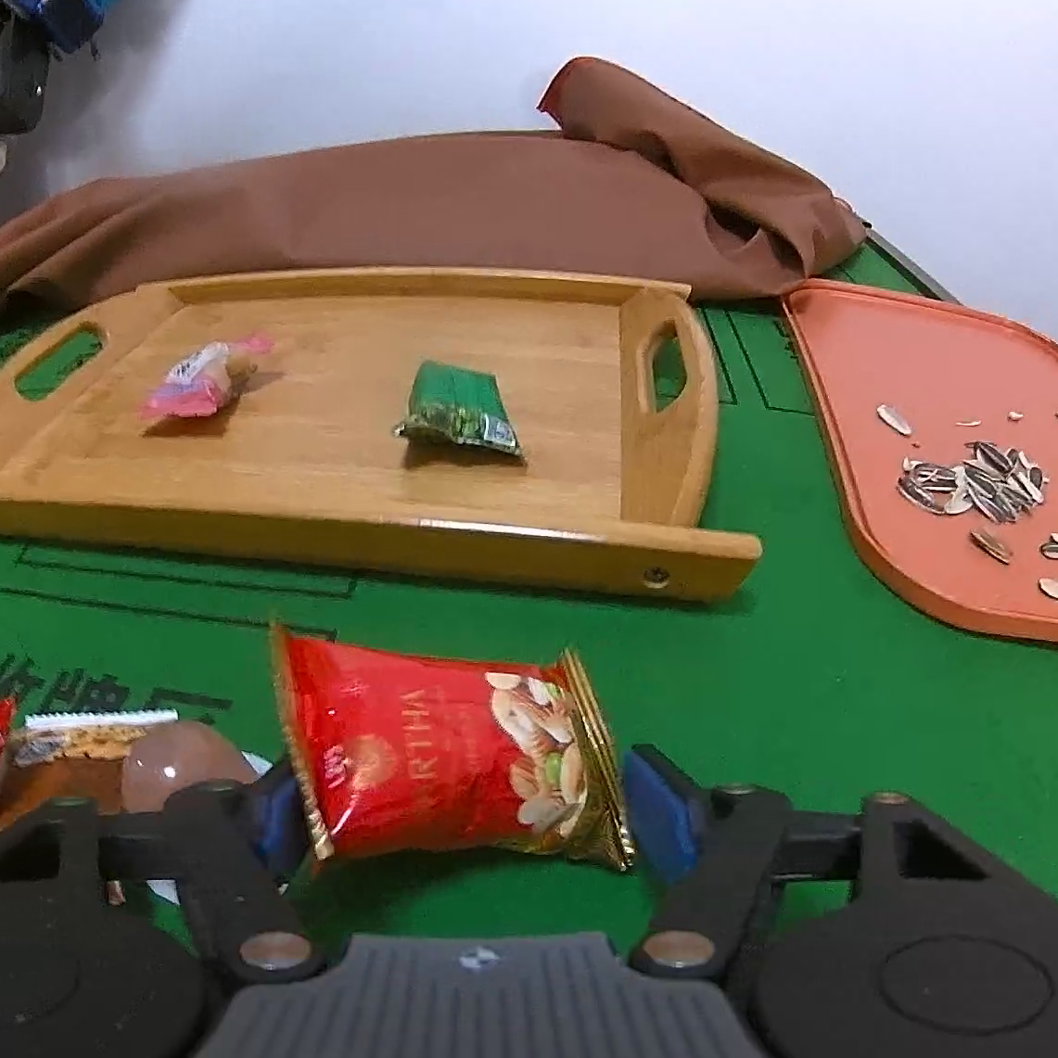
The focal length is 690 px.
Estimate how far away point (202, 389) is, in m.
0.28
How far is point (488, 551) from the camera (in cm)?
21.6
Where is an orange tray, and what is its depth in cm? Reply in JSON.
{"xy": [944, 364], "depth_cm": 36.0}
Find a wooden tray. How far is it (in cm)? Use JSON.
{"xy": [300, 473], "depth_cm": 26.6}
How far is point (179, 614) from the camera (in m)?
0.23
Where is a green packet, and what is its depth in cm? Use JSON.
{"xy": [454, 406], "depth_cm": 25.9}
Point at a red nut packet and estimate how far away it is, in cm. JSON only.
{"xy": [408, 749], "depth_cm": 11.6}
